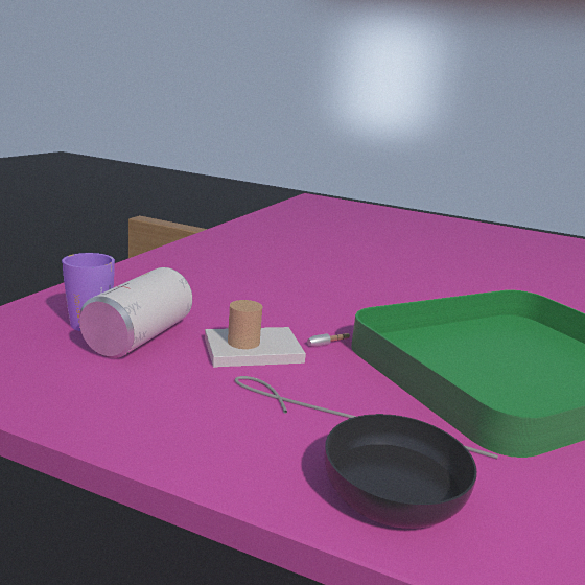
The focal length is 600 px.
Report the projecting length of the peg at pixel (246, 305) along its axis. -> 0.042 m
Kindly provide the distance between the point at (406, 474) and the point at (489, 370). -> 0.241 m
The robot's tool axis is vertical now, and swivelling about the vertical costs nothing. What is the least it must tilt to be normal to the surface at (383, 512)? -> 78 degrees
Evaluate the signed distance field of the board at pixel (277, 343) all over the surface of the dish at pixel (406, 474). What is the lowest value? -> 0.156 m
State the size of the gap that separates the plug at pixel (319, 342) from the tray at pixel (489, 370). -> 0.005 m
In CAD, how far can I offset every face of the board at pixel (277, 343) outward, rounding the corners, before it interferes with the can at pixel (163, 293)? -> 0.032 m
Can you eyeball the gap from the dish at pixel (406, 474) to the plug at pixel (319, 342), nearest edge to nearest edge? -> 0.190 m
